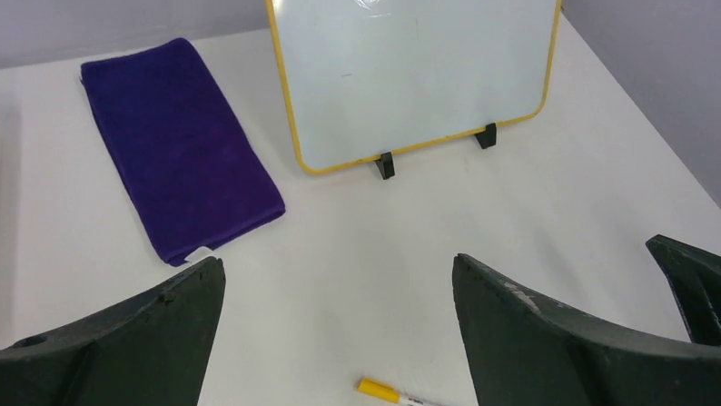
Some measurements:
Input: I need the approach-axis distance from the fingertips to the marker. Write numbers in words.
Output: Three centimetres.
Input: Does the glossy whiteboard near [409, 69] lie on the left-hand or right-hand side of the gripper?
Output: Right.
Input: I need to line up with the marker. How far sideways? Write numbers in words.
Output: Three centimetres to the right.
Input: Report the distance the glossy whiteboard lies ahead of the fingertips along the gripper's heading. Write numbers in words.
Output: Thirty-three centimetres.
